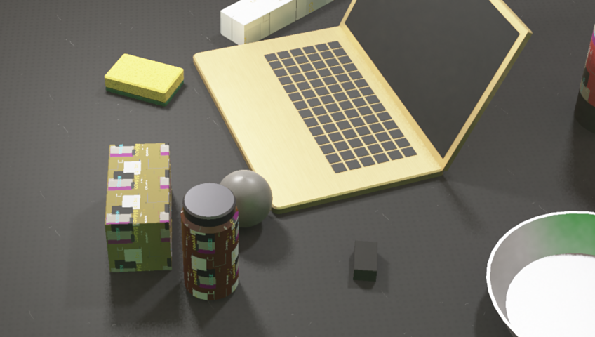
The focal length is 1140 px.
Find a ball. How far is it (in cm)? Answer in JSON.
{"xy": [250, 196], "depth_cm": 129.3}
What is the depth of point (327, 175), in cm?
139.4
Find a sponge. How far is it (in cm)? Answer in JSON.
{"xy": [144, 80], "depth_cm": 150.7}
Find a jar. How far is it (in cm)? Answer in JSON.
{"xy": [210, 241], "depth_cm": 118.2}
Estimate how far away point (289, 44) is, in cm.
160.2
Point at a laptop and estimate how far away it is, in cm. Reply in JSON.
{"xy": [363, 95], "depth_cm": 151.7}
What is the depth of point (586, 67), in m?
1.464
